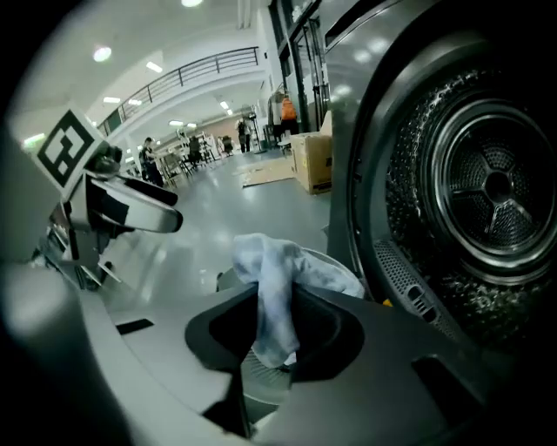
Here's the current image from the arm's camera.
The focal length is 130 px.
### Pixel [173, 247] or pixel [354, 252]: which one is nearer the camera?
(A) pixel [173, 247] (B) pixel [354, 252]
B

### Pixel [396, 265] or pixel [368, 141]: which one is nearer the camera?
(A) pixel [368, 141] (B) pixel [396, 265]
A

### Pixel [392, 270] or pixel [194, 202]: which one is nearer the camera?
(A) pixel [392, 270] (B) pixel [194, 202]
A

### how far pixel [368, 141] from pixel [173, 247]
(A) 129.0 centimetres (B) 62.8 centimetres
A

